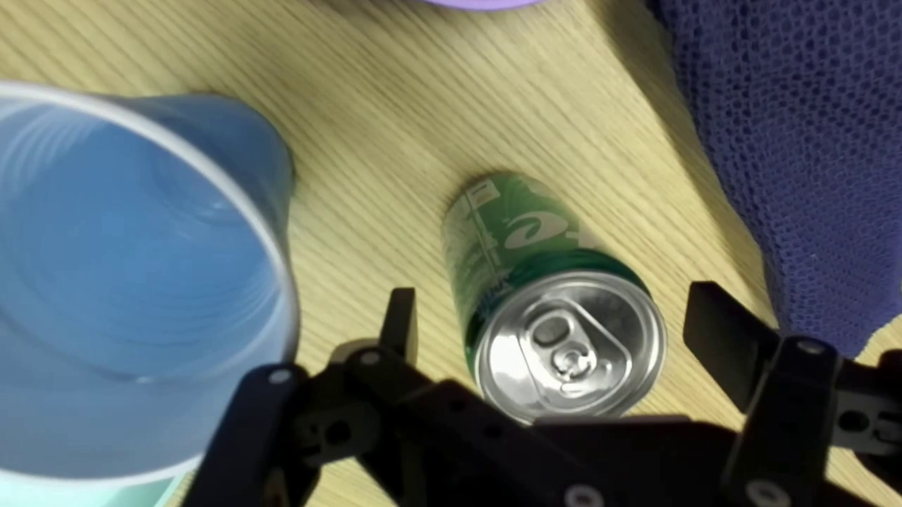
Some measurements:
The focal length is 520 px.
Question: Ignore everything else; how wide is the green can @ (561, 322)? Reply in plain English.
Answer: The green can @ (561, 322) is approximately 1.9 inches in width.

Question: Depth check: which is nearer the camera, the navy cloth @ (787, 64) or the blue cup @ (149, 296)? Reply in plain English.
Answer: Between the navy cloth @ (787, 64) and the blue cup @ (149, 296), the one closer to the camera is the blue cup.

